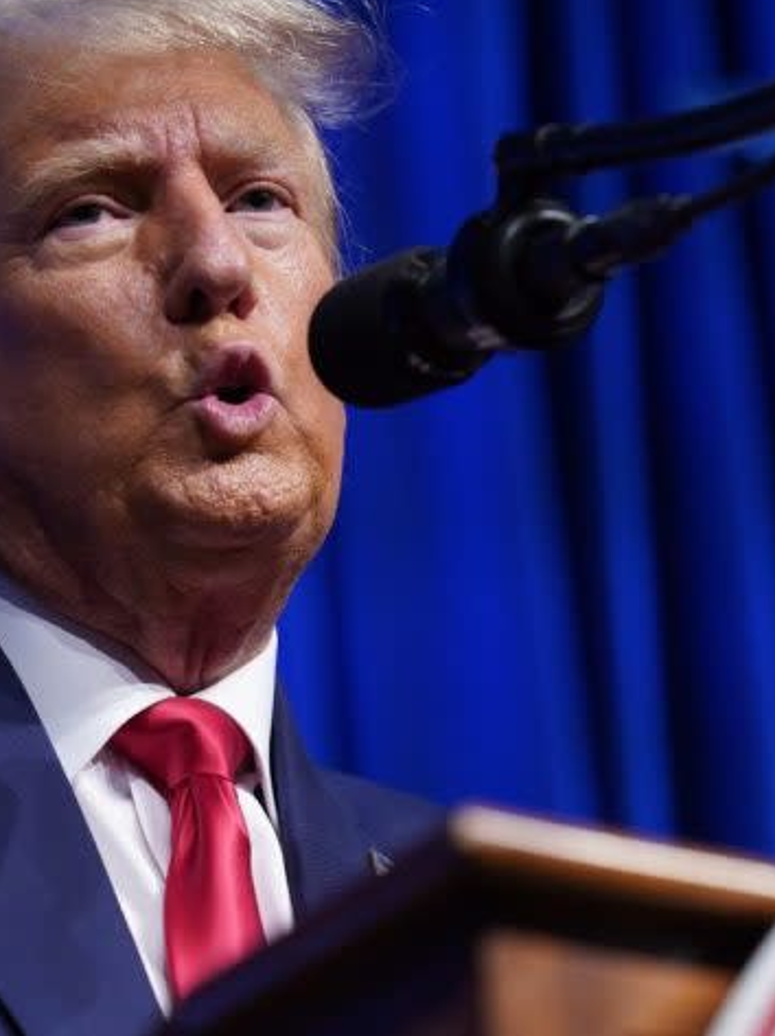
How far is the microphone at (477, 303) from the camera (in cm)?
345.7
